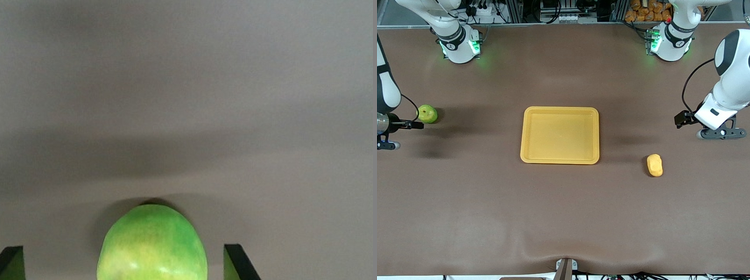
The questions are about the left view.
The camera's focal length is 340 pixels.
Q1. What is the fingertip distance to the apple seen at (152, 276)?
A) 7 cm B) 3 cm C) 5 cm
A1. A

